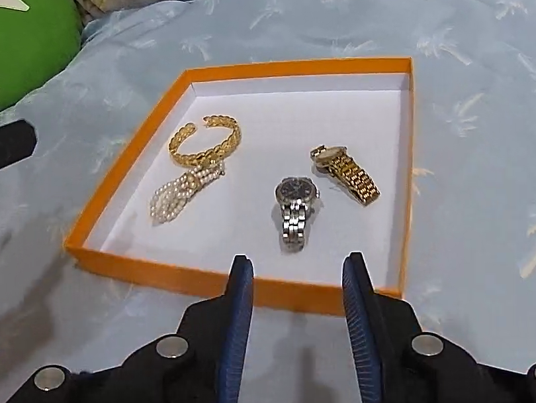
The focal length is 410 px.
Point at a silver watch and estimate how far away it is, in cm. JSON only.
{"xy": [296, 209], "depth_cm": 23.5}
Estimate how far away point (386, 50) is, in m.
0.370
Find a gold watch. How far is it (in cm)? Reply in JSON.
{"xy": [346, 173], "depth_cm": 26.0}
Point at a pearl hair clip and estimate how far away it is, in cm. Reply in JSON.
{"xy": [181, 191], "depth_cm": 28.1}
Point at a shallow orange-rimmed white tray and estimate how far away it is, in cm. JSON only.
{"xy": [403, 179], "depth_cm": 26.3}
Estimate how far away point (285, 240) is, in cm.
23.3
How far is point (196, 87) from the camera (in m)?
0.380
